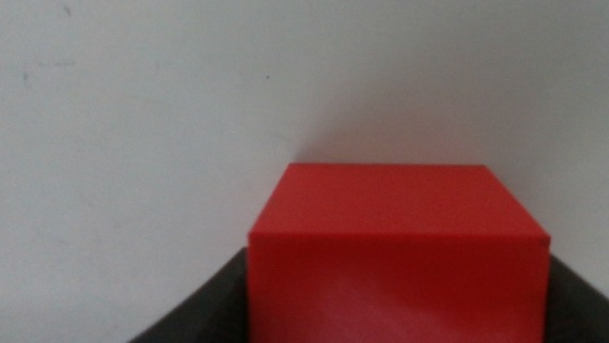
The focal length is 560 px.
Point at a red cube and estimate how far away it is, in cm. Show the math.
Location: (400, 249)
Edge pixels: (248, 263), (547, 263)
Apparent span = 547 − 248 = 299 px
Real span ≈ 5.1 cm
Depth = focal length × real span / apparent span = 560 × 5.1 / 299 = 9.6 cm
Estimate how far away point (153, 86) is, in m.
0.137
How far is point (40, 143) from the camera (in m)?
0.142
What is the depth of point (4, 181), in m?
0.144
